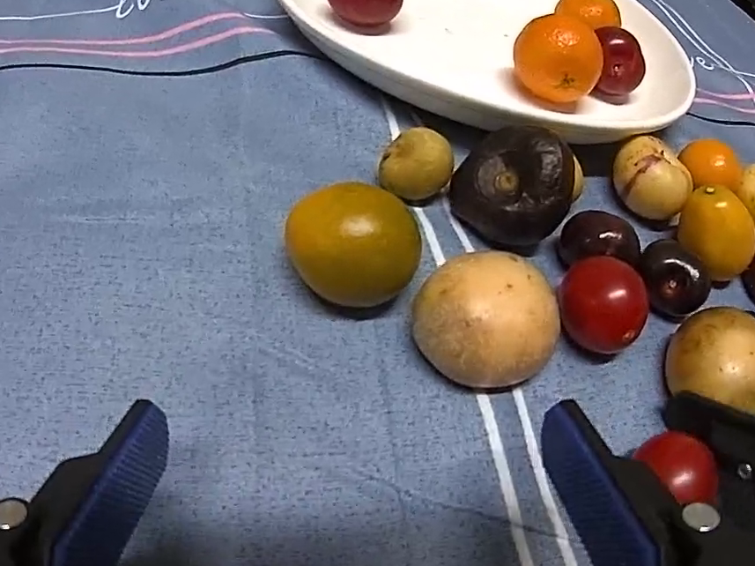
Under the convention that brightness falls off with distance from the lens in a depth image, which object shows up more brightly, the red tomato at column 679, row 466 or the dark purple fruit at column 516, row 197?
The red tomato.

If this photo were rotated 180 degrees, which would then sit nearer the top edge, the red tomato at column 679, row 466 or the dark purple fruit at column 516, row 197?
The red tomato.

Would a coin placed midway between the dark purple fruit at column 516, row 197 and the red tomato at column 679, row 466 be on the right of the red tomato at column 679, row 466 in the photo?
No.

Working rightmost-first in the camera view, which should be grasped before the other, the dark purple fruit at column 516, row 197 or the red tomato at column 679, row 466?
The red tomato.

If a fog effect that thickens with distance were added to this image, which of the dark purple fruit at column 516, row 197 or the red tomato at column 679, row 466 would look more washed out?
The dark purple fruit.

